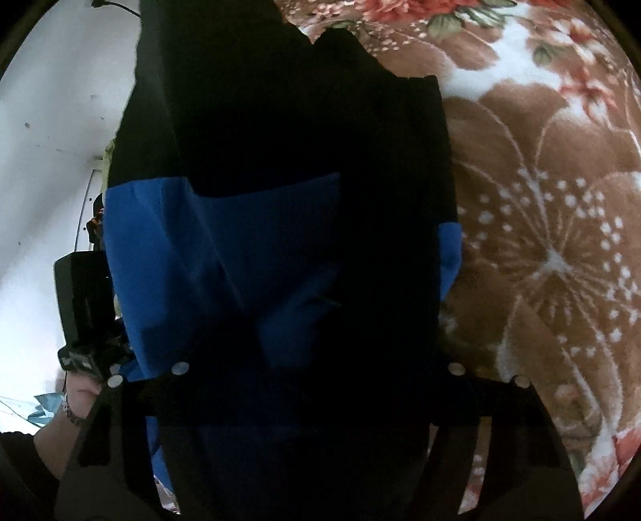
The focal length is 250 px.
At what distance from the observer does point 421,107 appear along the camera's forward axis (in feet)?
0.354

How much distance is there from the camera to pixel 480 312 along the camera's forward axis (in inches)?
3.54

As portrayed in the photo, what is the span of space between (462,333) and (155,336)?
15.1 cm

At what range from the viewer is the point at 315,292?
101mm

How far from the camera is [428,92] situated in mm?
109

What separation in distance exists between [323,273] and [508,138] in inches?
4.69

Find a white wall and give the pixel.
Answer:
[48, 140]

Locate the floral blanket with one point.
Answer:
(541,225)

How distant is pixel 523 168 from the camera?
3.31 inches

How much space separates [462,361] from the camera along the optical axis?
9.0cm

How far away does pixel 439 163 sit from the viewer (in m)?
0.105

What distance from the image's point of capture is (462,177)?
0.105 m

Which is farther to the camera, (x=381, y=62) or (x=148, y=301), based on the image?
(x=381, y=62)

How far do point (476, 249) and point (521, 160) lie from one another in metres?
0.054

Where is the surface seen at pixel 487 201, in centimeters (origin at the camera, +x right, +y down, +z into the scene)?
(8.0, -2.8, 9.6)

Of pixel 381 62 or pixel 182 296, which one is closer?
pixel 182 296

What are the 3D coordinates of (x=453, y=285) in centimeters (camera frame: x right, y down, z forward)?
(6.1, 1.2, 10.1)

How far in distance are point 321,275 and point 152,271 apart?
3.36 inches

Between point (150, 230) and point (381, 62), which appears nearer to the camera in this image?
point (150, 230)
